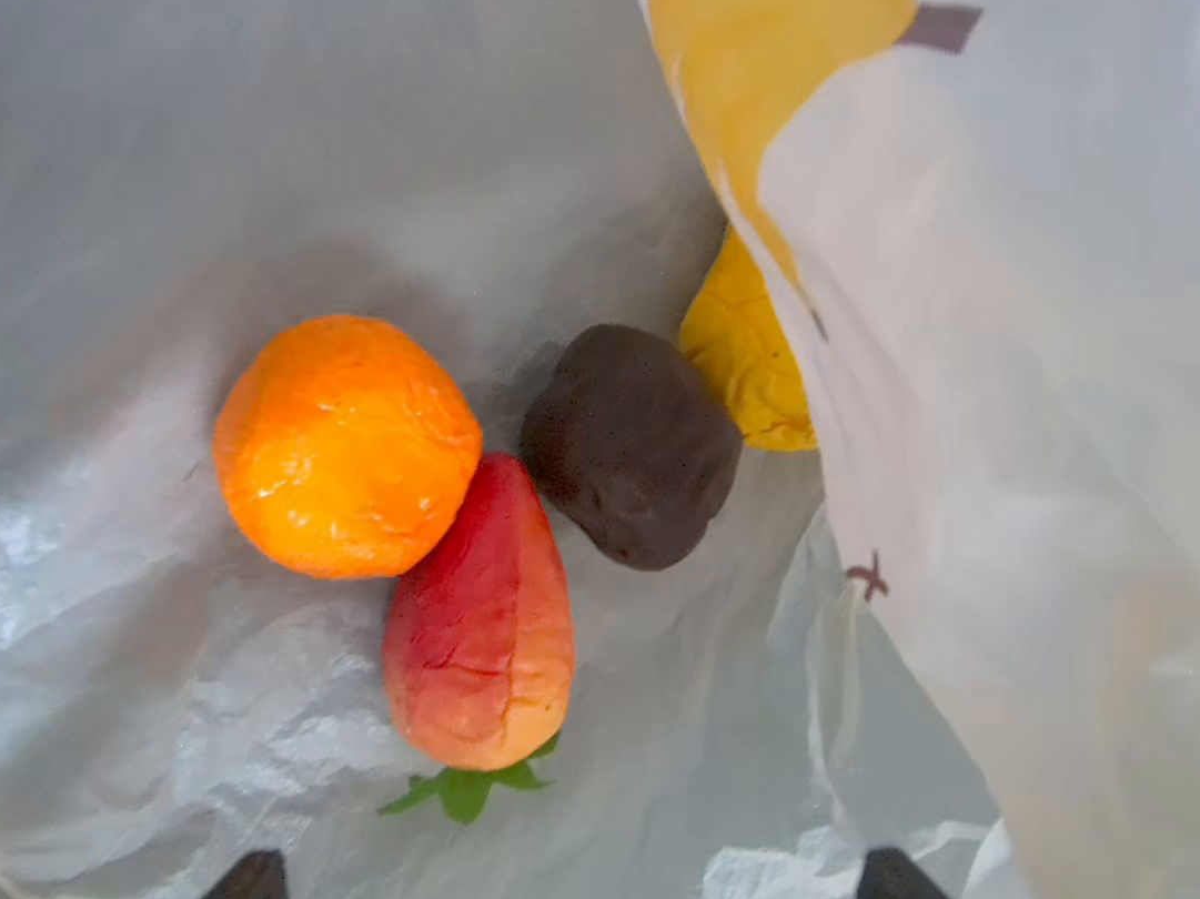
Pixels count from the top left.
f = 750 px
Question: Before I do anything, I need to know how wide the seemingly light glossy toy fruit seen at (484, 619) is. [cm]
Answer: 4.5

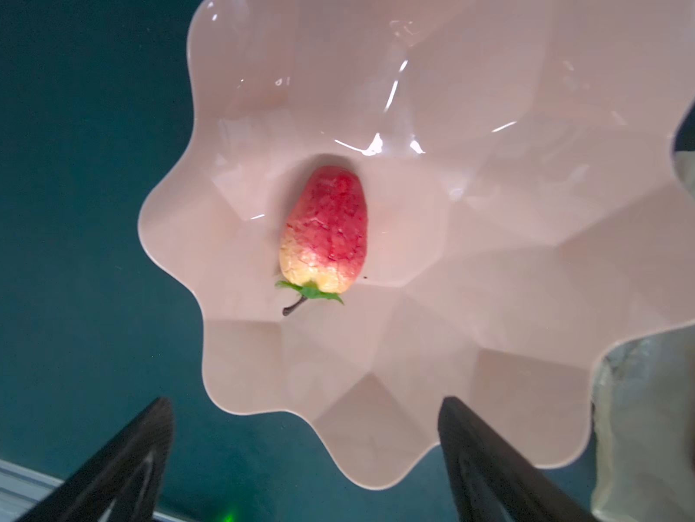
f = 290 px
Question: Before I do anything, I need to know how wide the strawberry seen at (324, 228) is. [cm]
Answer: 4.7

